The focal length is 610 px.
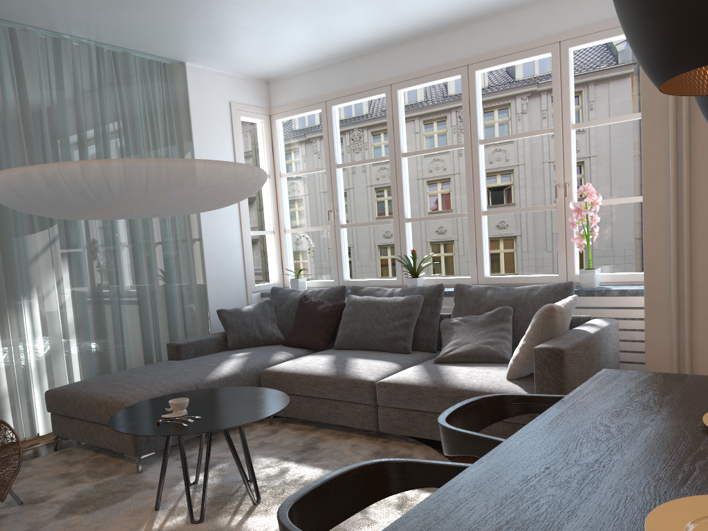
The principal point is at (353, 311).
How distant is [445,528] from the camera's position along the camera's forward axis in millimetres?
1120

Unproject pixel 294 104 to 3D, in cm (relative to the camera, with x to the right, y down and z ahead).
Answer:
(-55, -191, 562)

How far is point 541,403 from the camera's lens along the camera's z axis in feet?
6.61

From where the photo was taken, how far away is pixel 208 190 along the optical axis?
3.01 meters

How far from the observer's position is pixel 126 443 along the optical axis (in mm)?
3465

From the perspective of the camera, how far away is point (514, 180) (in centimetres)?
5899

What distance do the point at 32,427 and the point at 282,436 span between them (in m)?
1.70

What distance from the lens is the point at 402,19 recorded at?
440cm

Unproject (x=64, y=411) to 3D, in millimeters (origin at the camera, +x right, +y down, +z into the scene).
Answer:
(-1804, 621, 3811)

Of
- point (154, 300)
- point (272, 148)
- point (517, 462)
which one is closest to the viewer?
point (517, 462)

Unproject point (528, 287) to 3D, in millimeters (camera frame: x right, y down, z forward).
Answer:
(1124, -156, 3938)

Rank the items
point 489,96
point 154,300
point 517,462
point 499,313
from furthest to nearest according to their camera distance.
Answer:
point 489,96
point 154,300
point 499,313
point 517,462

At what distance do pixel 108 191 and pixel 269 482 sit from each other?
1.63 meters

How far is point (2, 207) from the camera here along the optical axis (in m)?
3.93

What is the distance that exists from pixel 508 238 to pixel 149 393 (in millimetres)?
59066

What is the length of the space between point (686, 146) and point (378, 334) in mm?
2193

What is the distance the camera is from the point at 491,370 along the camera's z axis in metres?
3.46

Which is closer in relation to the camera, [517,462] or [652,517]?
[652,517]

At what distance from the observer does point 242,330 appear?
4878mm

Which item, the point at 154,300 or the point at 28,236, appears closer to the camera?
the point at 28,236

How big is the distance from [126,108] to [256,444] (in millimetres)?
2744

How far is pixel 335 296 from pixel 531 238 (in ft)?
186

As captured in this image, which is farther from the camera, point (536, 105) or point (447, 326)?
point (536, 105)
